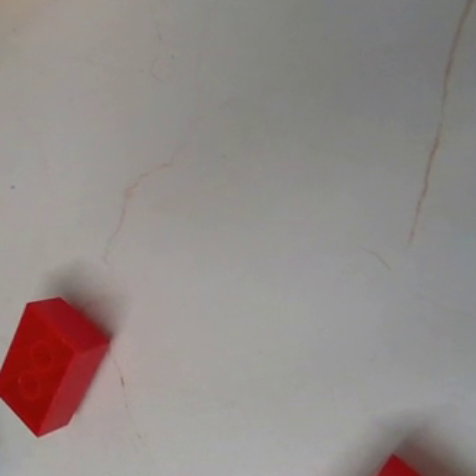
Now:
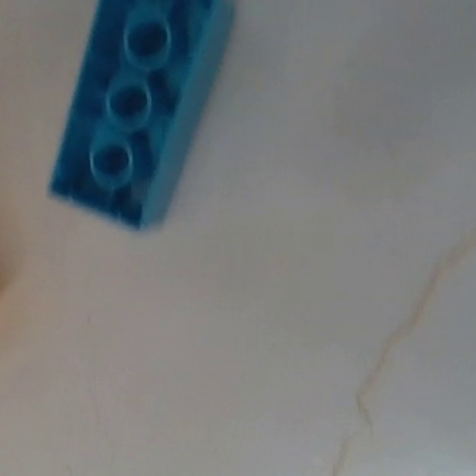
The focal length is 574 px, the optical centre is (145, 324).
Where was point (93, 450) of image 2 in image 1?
[190, 4]
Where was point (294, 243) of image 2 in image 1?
out of view
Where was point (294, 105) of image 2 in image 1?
out of view
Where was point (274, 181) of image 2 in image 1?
out of view
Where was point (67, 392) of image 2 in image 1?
out of view
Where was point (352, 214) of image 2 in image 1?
out of view
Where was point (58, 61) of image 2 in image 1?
out of view
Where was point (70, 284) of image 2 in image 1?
out of view
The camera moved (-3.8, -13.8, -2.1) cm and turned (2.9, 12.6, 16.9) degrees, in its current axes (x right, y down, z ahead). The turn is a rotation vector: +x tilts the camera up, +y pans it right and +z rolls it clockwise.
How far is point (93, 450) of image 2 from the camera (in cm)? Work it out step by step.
In image 1: (190, 4)
Lens distortion: small
With the camera's turn undone = (190, 4) rotated by (-2.9, -12.6, -16.9) degrees = (-26, 53)
Disparity in y = 53 − 450 = -397 px
Pixels from centre = 53 − 324 = -271 px
Depth = (focal length × move down − pixels from centre × move ahead) ÷ disparity = (574 × (-13.8) − (-271) × (-2.1)) ÷ (-397) = (-7921.2 − 569.1) ÷ (-397) = -8490.3 ÷ (-397) = 21.4 cm
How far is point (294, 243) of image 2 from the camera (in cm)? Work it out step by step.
In image 1: out of view, so can't triangulate
Depth by eye ≈ 16.9 cm
